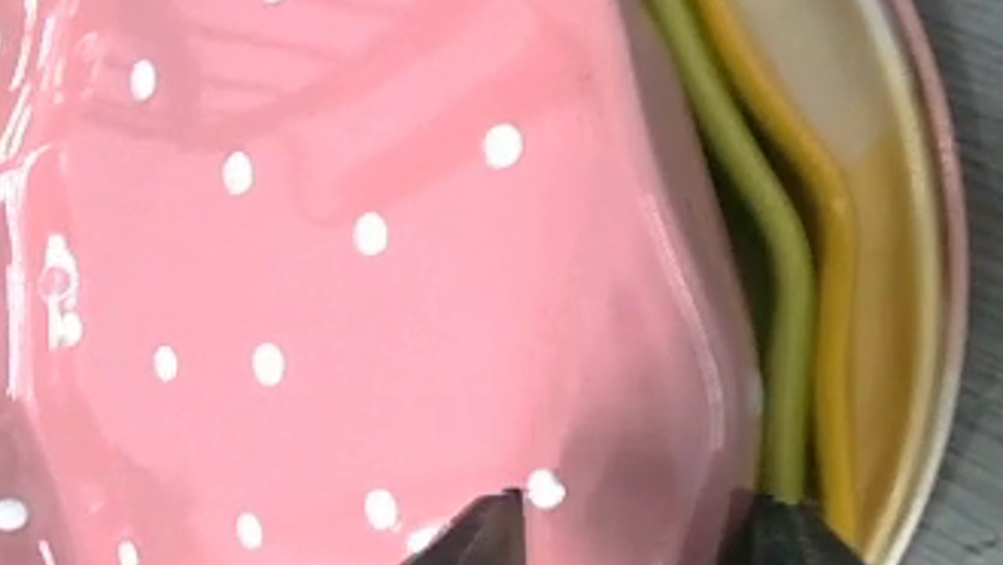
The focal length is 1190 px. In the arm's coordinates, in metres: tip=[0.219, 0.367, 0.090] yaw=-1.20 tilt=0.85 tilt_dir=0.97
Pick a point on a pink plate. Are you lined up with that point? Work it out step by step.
Pink plate: at (314, 229)
Spot straight below the gripper: (638, 537)
Gap right in the picture ≈ -0.063 m
Gap up in the picture ≈ 0.035 m
Picture right, in the arm's axes = (cos(yaw), sin(yaw)) = (cos(-1.20), sin(-1.20)) = (0.362, -0.932)
Picture up, in the arm's axes = (-sin(yaw), cos(yaw)) = (0.932, 0.362)
Move = gap right × picture right + gap up × picture up = -0.063 × (0.362, -0.932) + 0.035 × (0.932, 0.362) = (0.010, 0.071) m
Target = tip + move = (0.219, 0.367) + (0.010, 0.071) = (0.229, 0.438) m
Distance to move = √(0.010² + 0.071²) = 0.072 m
Lined up (within 0.02 m)? 0.072 ≥ 0.02, so no
